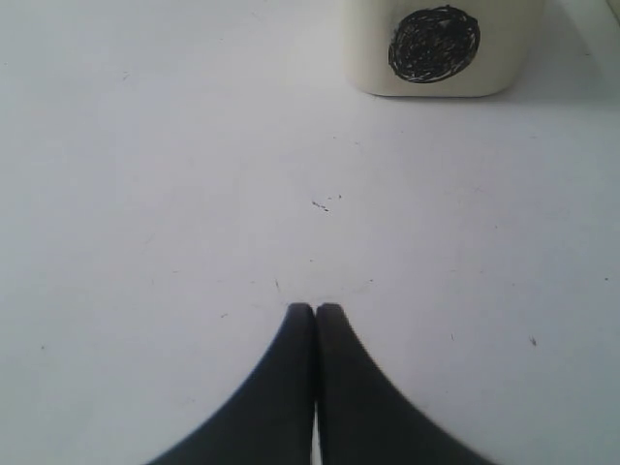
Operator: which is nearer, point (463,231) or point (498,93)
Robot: Point (463,231).
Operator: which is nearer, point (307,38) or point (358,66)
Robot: Point (358,66).
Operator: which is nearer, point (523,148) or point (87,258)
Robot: Point (87,258).
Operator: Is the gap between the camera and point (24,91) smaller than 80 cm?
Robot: Yes.
